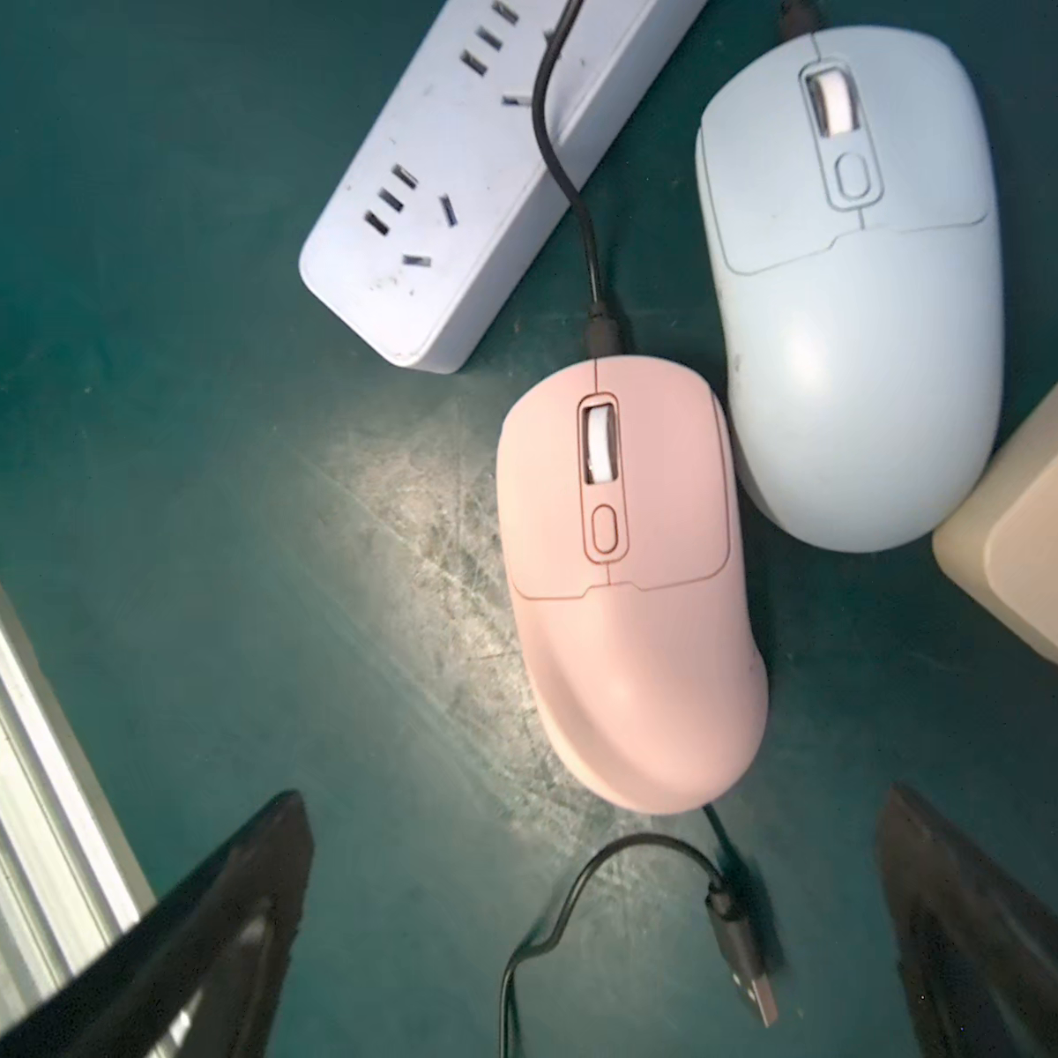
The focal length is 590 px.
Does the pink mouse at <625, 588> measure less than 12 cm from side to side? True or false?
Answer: true
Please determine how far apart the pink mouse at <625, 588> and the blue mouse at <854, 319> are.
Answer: 7.0 cm
